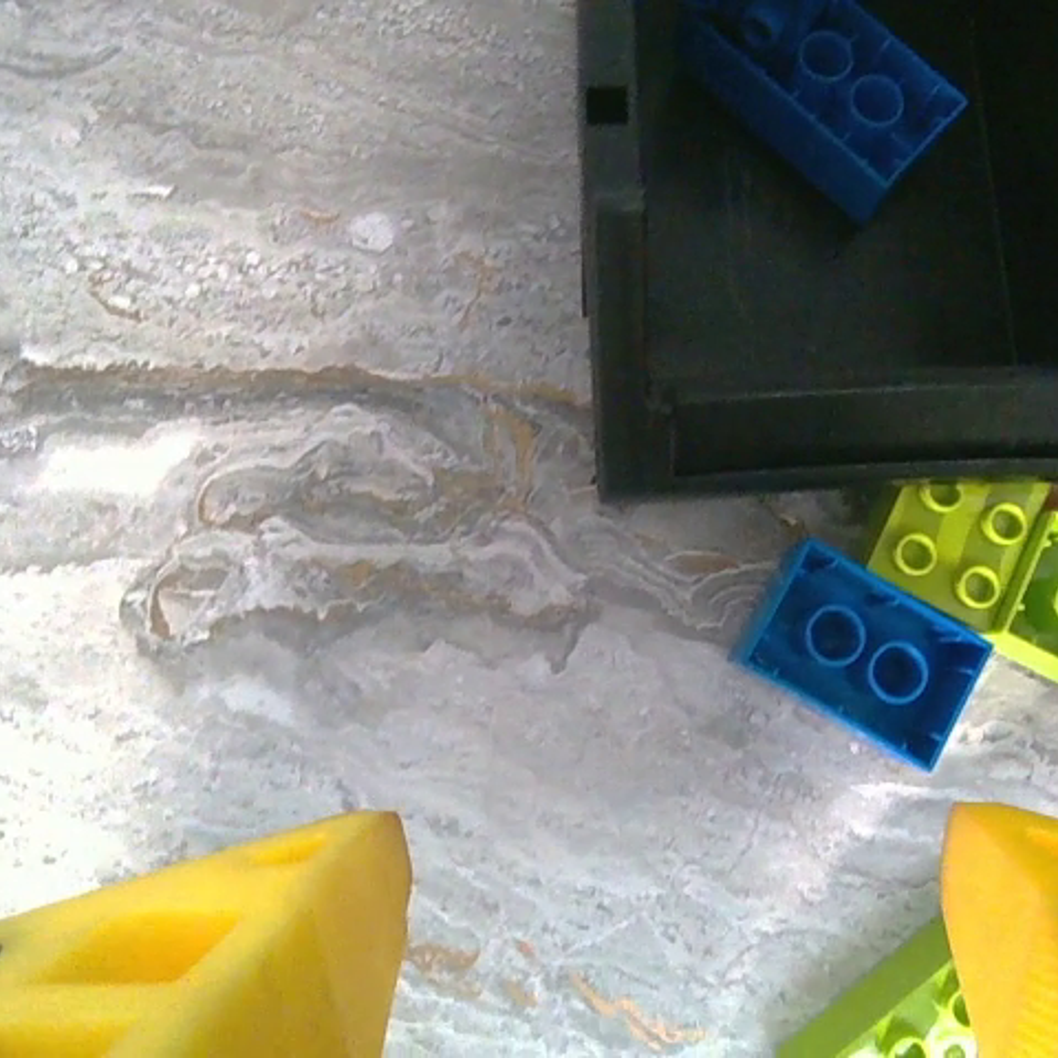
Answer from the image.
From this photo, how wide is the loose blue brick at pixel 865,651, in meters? 0.031
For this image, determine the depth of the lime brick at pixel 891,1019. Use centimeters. 18.1
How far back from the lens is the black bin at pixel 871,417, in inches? 6.9
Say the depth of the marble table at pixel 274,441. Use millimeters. 204
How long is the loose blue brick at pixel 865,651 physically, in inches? 2.0
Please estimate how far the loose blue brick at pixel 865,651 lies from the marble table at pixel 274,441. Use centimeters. 14.6
